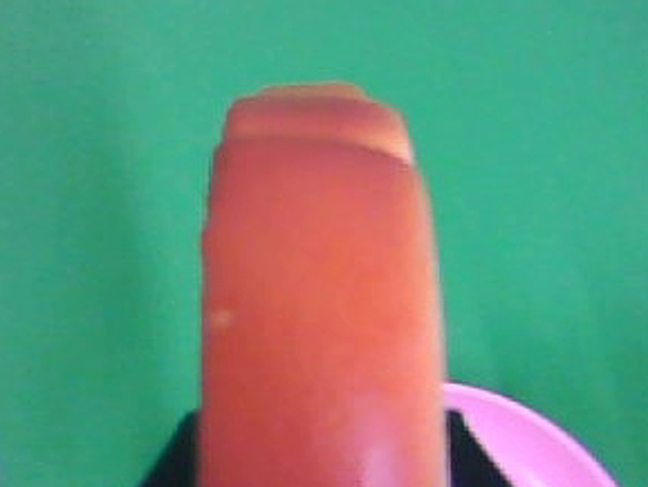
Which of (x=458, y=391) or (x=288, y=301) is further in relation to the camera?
(x=458, y=391)

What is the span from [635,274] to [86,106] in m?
0.275

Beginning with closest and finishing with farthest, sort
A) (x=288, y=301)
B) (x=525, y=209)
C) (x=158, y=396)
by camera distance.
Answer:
(x=288, y=301) < (x=158, y=396) < (x=525, y=209)

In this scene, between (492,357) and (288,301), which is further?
(492,357)

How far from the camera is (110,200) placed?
1.430 feet

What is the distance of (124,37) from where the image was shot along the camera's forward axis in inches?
18.22

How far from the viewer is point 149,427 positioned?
41.3cm

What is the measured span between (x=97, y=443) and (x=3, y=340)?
0.050 meters

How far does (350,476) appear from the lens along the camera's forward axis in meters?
0.080

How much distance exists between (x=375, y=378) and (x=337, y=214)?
1.4cm

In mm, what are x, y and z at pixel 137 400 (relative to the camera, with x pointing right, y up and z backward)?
(-69, -58, -414)

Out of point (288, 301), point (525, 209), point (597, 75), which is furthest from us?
point (597, 75)

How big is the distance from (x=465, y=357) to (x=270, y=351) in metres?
0.410

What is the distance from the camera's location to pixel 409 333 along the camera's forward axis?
85 millimetres

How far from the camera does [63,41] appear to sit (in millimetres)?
450

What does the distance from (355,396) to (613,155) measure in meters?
0.505

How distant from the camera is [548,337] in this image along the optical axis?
507 millimetres

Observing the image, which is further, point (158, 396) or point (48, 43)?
point (48, 43)

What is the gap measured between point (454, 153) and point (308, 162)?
1.420 feet

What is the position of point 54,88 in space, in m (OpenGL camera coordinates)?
(-0.108, 0.062, -0.441)

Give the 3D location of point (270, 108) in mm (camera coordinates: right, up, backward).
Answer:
(-5, 13, -104)

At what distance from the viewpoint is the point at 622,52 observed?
0.590 m

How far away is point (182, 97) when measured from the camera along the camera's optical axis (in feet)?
1.526
